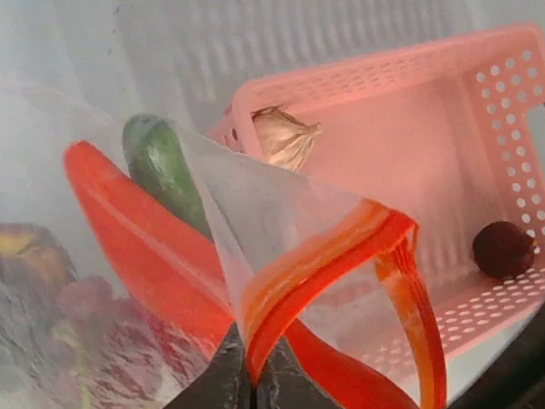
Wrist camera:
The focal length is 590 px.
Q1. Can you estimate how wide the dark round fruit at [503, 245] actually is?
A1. 4.8 cm

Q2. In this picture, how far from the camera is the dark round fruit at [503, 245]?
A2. 50.1 cm

